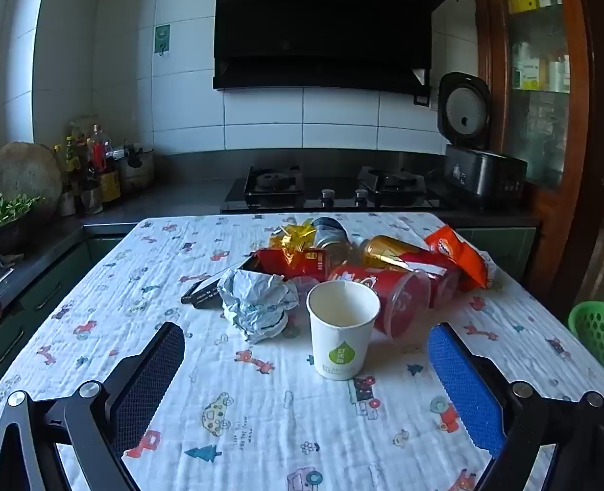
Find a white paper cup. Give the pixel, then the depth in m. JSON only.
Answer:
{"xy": [342, 329], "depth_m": 0.239}

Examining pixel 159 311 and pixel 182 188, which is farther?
pixel 182 188

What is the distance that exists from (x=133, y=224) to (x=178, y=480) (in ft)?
2.366

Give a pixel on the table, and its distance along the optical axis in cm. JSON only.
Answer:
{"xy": [255, 414], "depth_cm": 24.4}

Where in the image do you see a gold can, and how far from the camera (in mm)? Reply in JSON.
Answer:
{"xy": [382, 251], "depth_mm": 436}

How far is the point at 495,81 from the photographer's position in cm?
101.3

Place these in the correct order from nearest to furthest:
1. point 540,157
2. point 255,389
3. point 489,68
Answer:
point 255,389, point 540,157, point 489,68

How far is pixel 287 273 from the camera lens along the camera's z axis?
1.283ft

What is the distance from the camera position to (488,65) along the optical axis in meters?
1.015

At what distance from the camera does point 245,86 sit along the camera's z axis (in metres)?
1.037

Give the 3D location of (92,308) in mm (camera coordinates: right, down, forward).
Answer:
(-319, 97, 372)

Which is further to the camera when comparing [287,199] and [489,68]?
[489,68]

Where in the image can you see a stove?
[333,188]

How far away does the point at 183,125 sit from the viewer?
112.9cm

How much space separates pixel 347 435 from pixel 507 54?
1480 mm

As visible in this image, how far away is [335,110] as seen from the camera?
1.160 m

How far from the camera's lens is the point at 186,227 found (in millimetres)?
675

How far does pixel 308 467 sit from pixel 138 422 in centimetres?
18.6

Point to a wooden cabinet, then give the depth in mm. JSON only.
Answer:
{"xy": [539, 70], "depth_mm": 772}

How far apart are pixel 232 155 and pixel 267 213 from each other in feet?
1.843

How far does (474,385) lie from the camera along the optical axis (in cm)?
7.1

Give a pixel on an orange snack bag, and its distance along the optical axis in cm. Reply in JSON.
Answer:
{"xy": [458, 252], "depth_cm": 36.2}

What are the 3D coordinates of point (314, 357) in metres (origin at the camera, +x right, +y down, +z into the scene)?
(0.013, 0.114, 0.294)
